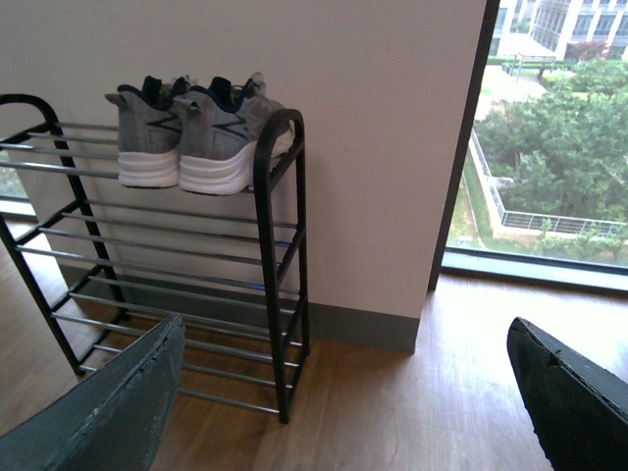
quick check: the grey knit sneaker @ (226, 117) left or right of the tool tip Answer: Left, judging by the image.
